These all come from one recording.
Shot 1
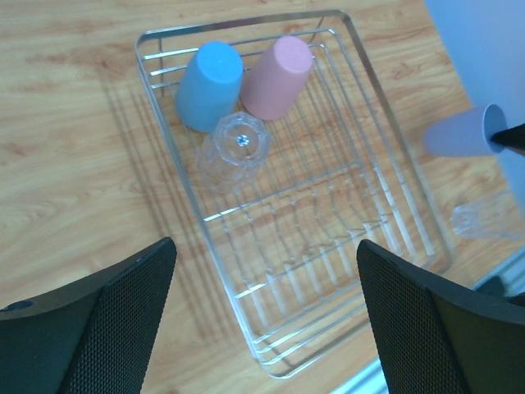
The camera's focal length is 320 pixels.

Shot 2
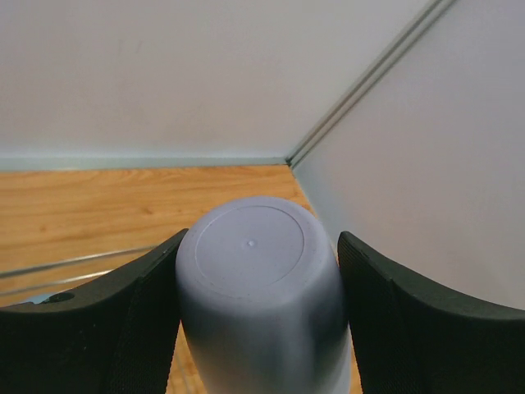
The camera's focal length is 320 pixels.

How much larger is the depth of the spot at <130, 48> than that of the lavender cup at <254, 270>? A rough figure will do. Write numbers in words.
twelve inches
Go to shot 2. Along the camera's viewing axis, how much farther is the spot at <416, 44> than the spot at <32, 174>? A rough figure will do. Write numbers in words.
six inches
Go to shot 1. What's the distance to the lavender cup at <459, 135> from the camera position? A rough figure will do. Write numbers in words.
twenty inches
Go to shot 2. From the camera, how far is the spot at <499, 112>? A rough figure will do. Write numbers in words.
twenty-one inches
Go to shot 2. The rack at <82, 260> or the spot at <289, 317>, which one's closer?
the spot at <289, 317>
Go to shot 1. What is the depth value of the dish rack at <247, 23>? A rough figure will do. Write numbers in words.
sixteen inches
